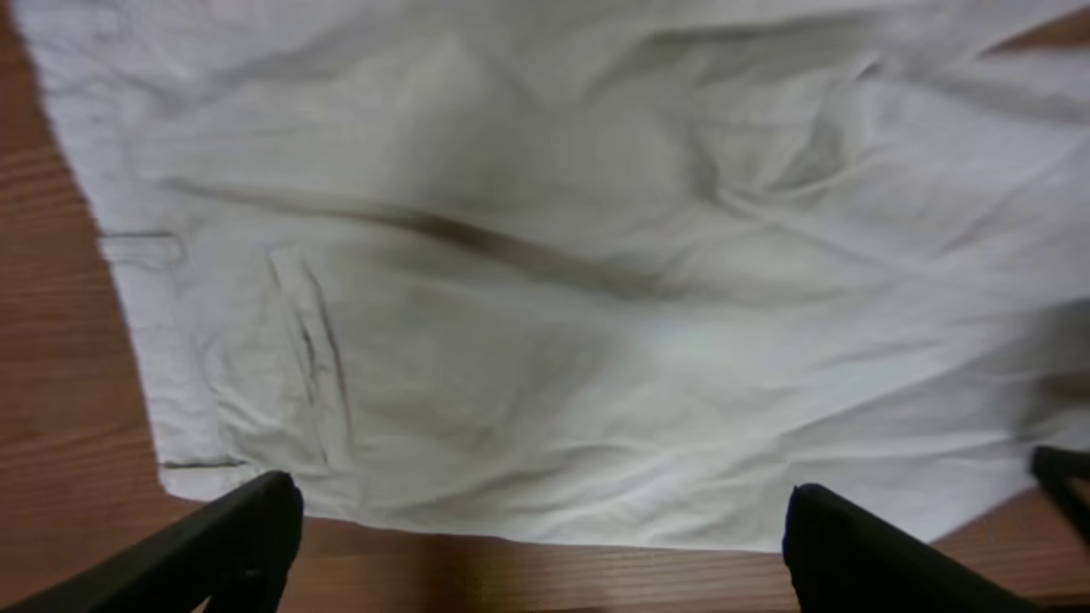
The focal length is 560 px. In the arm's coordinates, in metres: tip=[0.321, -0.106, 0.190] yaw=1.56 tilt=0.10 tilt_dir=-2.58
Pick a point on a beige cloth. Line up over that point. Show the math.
Beige cloth: pixel (562, 292)
Going straight down, the gripper lands at: (566, 237)
Offset right in the image: about -0.001 m
Offset up in the image: about -0.028 m
Image right, in the arm's axes = (cos(yaw), sin(yaw)) = (cos(1.56), sin(1.56)) = (0.011, 1.000)
Image up, in the arm's axes = (-sin(yaw), cos(yaw)) = (-1.000, 0.011)
Move = offset right * image right + offset up * image up = -0.001 * (0.011, 1.000) + (-0.028) * (-1.000, 0.011) = (0.028, -0.001) m
New position = tip + move = (0.321, -0.106) + (0.028, -0.001) = (0.349, -0.107) m
Distance to move = sqrt(0.028^2 + (-0.001)^2) = 0.028 m
Already lined up (within 0.02 m)? 0.028 >= 0.02, so no
